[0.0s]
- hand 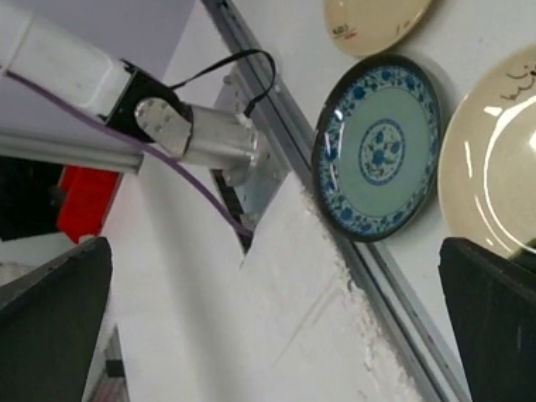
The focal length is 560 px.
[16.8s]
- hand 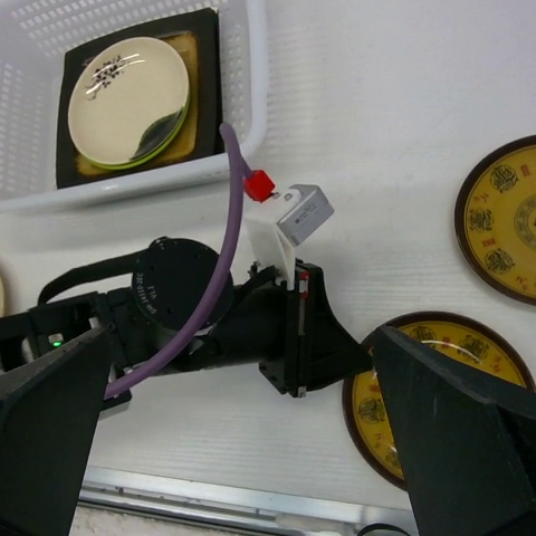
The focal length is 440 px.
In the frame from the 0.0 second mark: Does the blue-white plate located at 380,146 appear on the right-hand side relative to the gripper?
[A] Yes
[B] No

A

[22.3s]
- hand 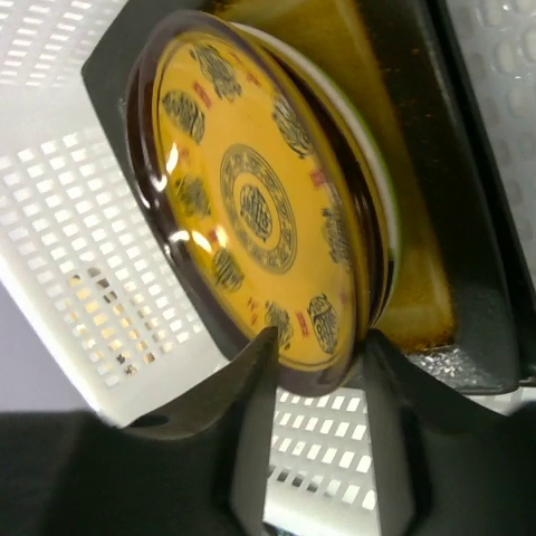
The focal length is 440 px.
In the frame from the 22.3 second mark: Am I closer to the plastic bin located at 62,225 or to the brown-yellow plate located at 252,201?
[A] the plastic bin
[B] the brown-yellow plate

B

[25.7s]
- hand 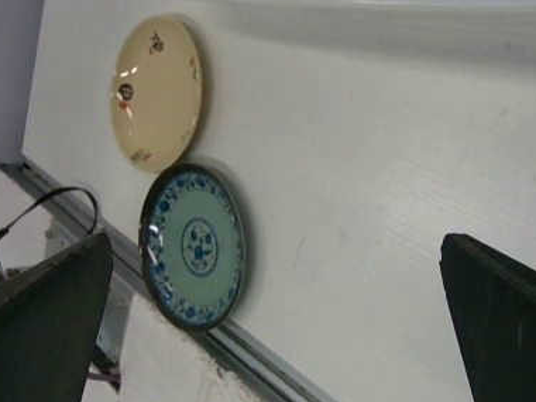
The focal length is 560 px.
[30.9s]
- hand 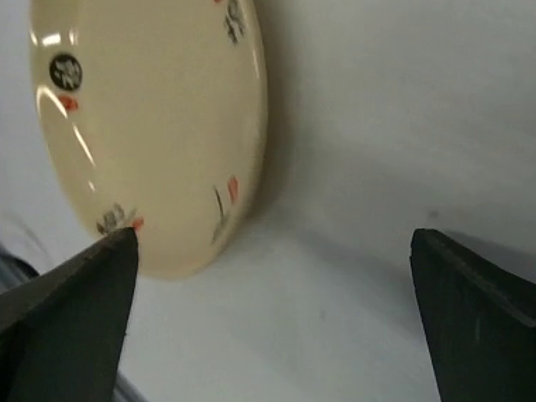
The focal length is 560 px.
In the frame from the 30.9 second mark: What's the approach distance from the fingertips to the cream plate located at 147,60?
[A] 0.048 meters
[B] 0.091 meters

B

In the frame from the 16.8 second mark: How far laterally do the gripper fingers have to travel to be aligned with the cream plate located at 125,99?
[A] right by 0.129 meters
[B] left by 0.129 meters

B

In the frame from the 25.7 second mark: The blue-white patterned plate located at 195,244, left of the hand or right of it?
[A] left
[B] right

A

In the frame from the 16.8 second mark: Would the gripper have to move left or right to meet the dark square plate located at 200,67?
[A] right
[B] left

B

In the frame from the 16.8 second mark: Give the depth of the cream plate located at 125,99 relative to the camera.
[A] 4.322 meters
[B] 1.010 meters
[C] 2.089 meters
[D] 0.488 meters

D

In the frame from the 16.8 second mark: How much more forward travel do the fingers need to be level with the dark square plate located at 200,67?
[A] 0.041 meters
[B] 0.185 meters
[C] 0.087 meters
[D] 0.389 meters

D

